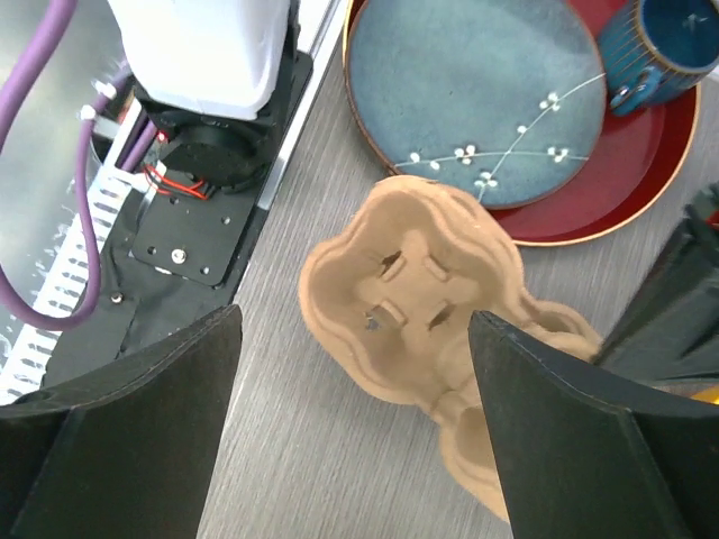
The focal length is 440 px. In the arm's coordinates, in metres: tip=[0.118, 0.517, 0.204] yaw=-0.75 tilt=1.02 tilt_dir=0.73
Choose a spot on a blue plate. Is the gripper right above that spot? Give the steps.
Blue plate: at (478, 96)
Spot straight below the gripper: (330, 325)
Gap right in the picture ≈ 0.122 m
Gap up in the picture ≈ 0.187 m
Picture right, in the arm's axes = (cos(yaw), sin(yaw)) = (cos(-0.75), sin(-0.75)) = (0.732, -0.682)
Picture up, in the arm's axes = (-sin(yaw), cos(yaw)) = (0.682, 0.732)
Move = gap right × picture right + gap up × picture up = 0.122 × (0.732, -0.682) + 0.187 × (0.682, 0.732) = (0.217, 0.054) m
New position = tip + move = (0.118, 0.517) + (0.217, 0.054) = (0.335, 0.571) m
Length of the move = √(0.217² + 0.054²) = 0.224 m
Lined up (within 0.02 m)? 0.224 ≥ 0.02, so no
